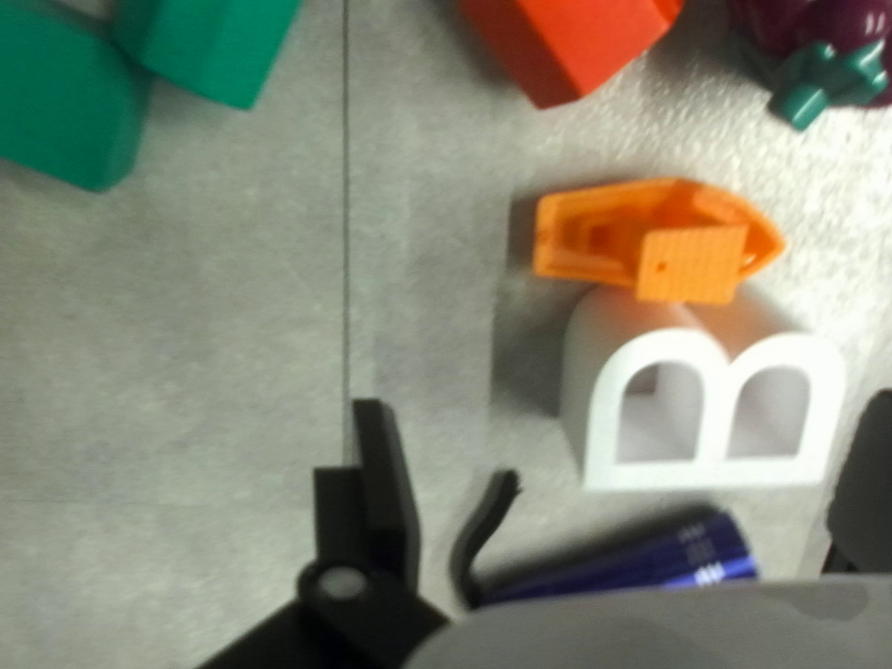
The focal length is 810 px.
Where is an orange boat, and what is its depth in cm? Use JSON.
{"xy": [689, 261], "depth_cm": 20.5}
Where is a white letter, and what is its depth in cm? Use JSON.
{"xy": [716, 475], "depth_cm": 23.0}
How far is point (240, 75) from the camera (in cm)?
19.8
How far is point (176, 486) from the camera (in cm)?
29.2
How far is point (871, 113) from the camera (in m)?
0.221
